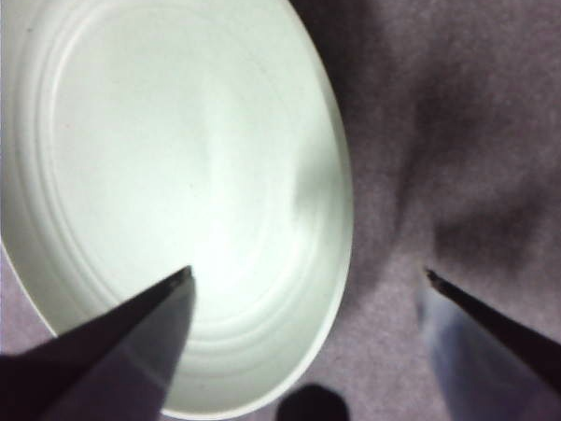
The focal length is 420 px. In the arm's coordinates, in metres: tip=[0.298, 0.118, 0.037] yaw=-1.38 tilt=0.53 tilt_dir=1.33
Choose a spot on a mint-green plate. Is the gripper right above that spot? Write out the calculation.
Mint-green plate: at (169, 141)
Where the gripper would land: (322, 266)
Gap right in the image ≈ -0.073 m
Gap up in the image ≈ 0.041 m
Image right, in the arm's axes = (cos(yaw), sin(yaw)) = (cos(-1.38), sin(-1.38)) = (0.190, -0.982)
Image up, in the arm's axes = (-sin(yaw), cos(yaw)) = (0.982, 0.190)
Move = gap right × image right + gap up × image up = -0.073 × (0.190, -0.982) + 0.041 × (0.982, 0.190) = (0.026, 0.079) m
Goal = tip + move = (0.298, 0.118) + (0.026, 0.079) = (0.324, 0.197) m
Length of the move = √(0.026² + 0.079²) = 0.083 m
Lined up (within 0.02 m)? 0.083 ≥ 0.02, so no
